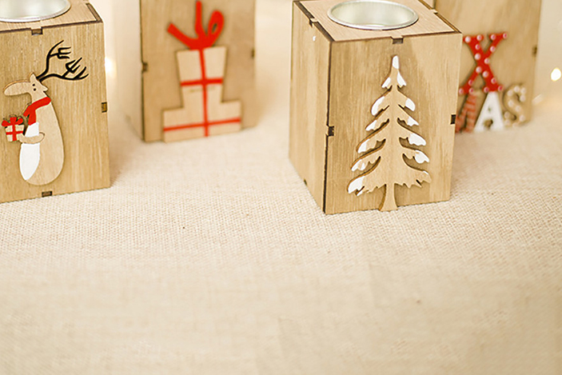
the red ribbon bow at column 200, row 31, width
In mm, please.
Around 25 millimetres.
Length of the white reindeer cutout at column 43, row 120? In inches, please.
Around 2.6 inches.
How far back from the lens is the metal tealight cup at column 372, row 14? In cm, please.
Around 63.1 centimetres.
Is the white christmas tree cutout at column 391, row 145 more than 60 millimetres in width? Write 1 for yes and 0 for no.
0
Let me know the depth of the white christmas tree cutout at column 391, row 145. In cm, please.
Around 59.8 centimetres.
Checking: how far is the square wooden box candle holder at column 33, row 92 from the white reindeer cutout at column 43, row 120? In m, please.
Around 0.014 metres.
